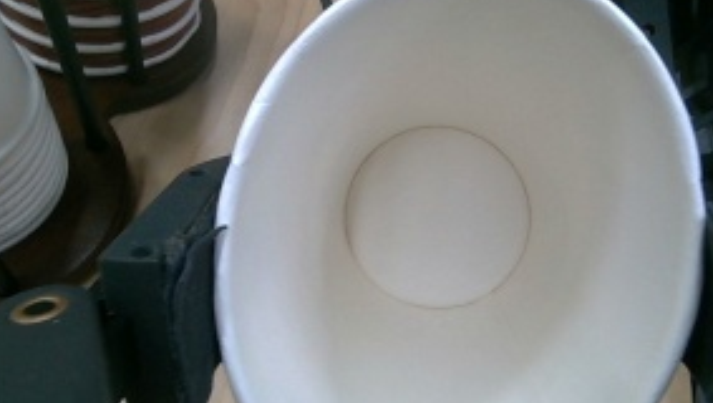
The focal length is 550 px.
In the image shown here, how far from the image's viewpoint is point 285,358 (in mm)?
84

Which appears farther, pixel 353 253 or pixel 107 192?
pixel 107 192

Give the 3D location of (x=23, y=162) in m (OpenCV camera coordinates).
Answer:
(-0.107, -0.013, 0.179)

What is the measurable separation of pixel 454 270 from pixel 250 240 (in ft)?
0.176

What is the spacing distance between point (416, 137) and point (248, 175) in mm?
49

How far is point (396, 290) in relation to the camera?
122 millimetres

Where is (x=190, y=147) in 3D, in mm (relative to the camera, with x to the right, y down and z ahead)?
(-75, -25, 250)

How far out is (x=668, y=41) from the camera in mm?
128

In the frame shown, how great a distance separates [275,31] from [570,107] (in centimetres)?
23.8

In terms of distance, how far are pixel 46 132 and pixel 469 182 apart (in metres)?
0.150

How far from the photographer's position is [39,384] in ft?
0.179

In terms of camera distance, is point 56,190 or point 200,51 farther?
point 200,51

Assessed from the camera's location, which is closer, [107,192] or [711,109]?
[711,109]

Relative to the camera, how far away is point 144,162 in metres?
0.240

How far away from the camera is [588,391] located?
3.12 inches

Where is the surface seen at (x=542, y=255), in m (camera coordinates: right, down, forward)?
(0.036, 0.010, 0.105)

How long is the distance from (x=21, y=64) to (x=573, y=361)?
18.0 centimetres

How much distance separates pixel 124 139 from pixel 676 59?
0.701 ft

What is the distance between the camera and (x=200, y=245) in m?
0.074

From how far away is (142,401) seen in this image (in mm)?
72

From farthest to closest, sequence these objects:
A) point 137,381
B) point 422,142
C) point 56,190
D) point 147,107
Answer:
1. point 147,107
2. point 56,190
3. point 422,142
4. point 137,381

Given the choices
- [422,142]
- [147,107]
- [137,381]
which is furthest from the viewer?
[147,107]

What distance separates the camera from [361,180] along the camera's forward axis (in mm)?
121
